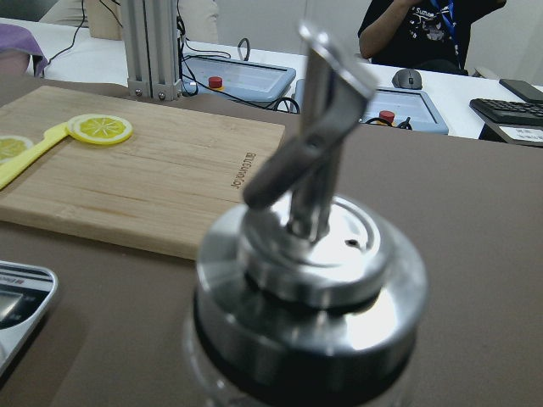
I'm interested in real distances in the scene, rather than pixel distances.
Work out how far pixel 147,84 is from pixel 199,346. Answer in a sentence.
The distance is about 20.3 inches.
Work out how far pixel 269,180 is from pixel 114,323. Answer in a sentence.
The distance is about 8.9 inches.
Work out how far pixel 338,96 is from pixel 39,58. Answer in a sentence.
The distance is about 37.1 inches.
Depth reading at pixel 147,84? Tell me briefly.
Maybe 21.2 inches.
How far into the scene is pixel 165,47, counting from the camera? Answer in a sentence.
I'd say 20.1 inches.
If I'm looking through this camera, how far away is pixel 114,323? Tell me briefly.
Close to 10.2 inches.
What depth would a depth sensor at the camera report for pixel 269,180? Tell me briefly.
Roughly 3.0 inches.
